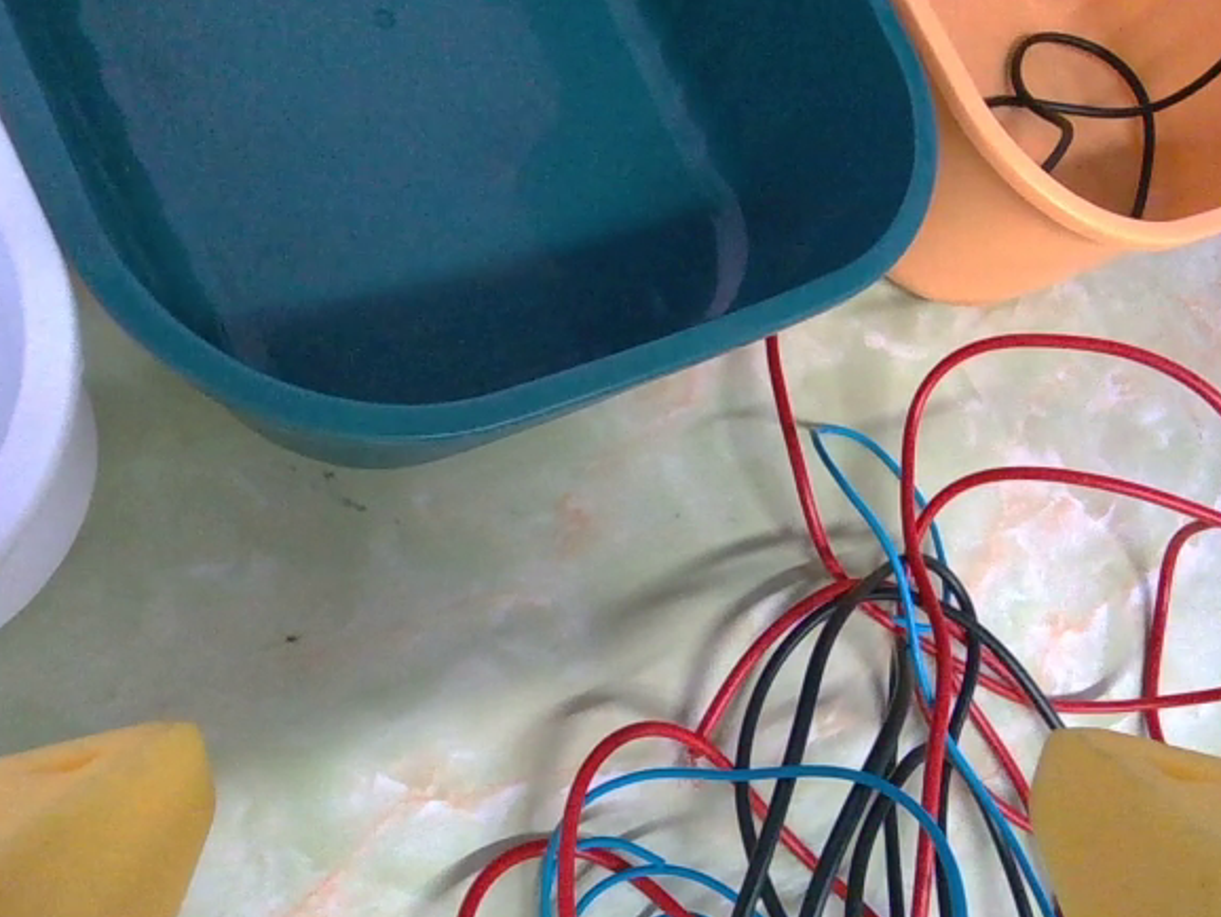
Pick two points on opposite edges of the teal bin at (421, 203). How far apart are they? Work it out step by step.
Real size ≈ 15.0 cm
Opposite edges: (45, 209), (924, 209)
Size in pixels = 924 - 45 = 879 px
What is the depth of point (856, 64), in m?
0.182
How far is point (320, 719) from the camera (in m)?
0.167
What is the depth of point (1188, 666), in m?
0.244
